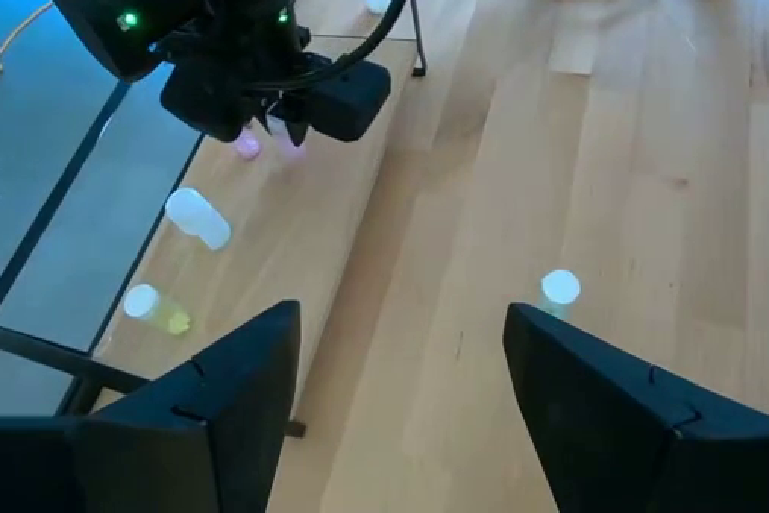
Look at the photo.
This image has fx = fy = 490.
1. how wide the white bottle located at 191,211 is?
Around 1.3in
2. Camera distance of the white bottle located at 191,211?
Around 16.1in
